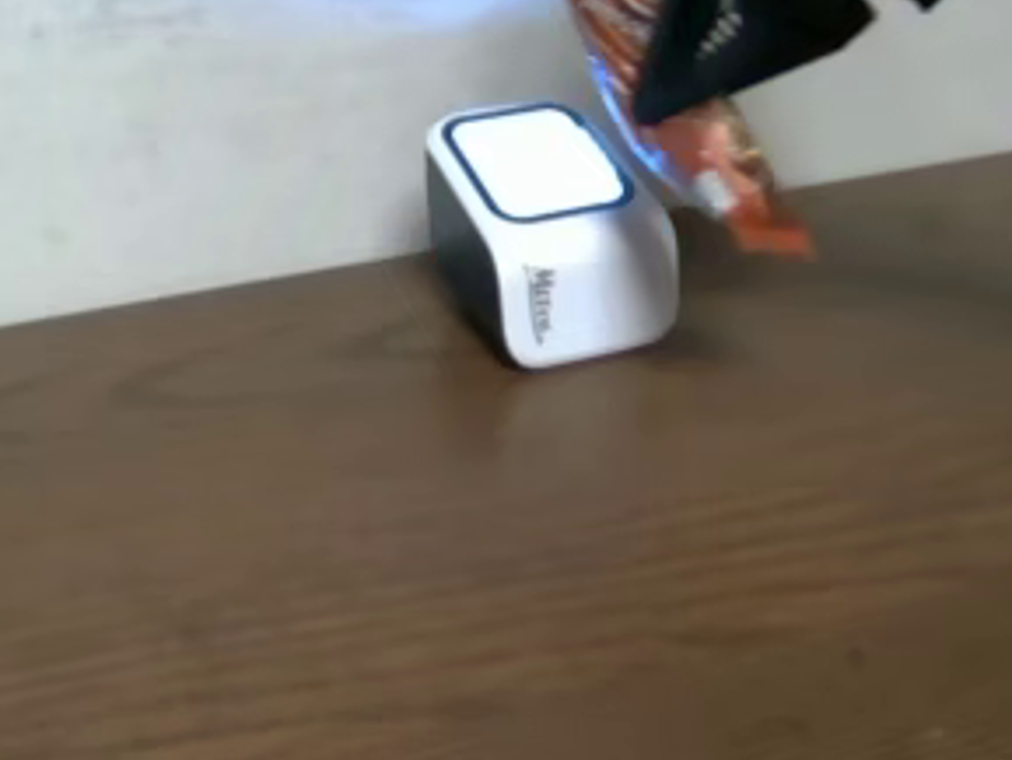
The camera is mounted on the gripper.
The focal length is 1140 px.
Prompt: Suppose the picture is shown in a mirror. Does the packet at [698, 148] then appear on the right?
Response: no

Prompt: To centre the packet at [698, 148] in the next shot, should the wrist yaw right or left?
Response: right

